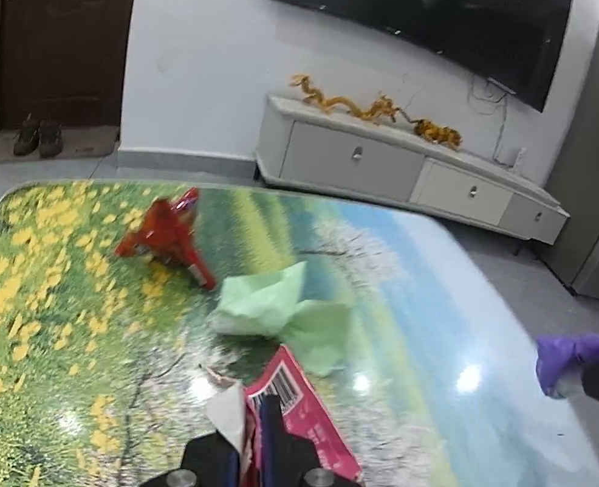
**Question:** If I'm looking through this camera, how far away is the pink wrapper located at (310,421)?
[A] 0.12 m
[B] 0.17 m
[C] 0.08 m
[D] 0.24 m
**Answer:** [A]

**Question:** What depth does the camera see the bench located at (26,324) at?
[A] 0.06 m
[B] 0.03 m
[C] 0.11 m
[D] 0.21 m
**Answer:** [D]

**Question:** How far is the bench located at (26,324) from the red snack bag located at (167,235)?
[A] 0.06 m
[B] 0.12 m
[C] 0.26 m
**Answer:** [B]

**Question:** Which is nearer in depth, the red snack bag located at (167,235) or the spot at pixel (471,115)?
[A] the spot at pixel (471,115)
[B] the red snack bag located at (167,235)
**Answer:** [B]

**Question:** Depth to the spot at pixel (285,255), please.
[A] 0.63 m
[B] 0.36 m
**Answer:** [B]

